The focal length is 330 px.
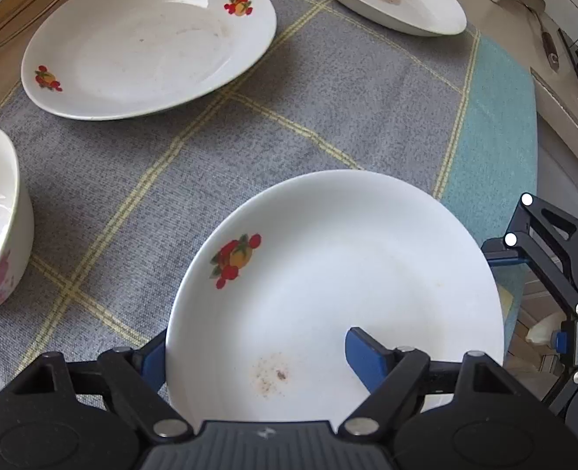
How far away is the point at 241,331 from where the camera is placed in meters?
0.14

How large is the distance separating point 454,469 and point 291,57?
25.1 centimetres

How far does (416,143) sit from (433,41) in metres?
0.15

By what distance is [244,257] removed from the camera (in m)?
0.15

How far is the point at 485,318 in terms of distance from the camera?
6.04 inches

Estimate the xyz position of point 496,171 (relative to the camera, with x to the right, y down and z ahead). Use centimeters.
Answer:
(17.9, -5.7, 23.5)

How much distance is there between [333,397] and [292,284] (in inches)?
2.34

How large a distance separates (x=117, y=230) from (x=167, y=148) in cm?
5.7

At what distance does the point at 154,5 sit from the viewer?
8.03 inches

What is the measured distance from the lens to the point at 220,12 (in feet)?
0.69

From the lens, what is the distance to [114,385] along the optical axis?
0.07 m

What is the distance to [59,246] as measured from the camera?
149 millimetres

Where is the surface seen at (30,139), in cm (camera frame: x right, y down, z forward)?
(-17.1, -6.8, 16.0)

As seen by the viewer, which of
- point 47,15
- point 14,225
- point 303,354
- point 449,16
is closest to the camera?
point 14,225

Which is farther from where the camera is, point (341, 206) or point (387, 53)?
point (387, 53)

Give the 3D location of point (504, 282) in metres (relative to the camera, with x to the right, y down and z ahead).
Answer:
(0.162, 0.032, 0.203)

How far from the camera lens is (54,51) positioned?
164 mm

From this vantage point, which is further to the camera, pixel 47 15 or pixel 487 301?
pixel 47 15

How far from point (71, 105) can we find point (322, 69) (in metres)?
0.18

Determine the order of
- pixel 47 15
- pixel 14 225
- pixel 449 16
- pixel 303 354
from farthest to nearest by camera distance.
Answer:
pixel 449 16, pixel 47 15, pixel 303 354, pixel 14 225

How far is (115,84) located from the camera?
181 millimetres

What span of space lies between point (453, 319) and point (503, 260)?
0.05 meters

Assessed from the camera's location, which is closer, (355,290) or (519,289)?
(355,290)
